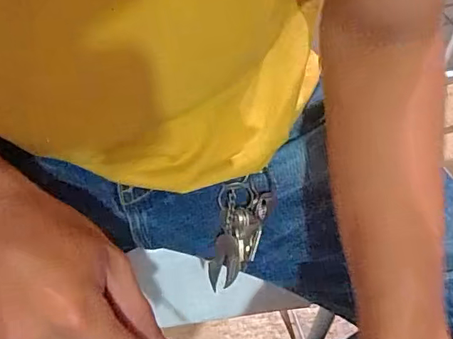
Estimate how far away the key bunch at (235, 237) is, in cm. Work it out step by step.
Edge pixels: (246, 176), (225, 288)
True size ≈ 9.2 cm
Size in pixels = √((246 − 225)² + (288 − 176)²) = 114 px
Focal length ≈ 480 px
Distance = focal length × true size ÷ size in pixels = 480 × 9.2 ÷ 114 = 38.7 cm
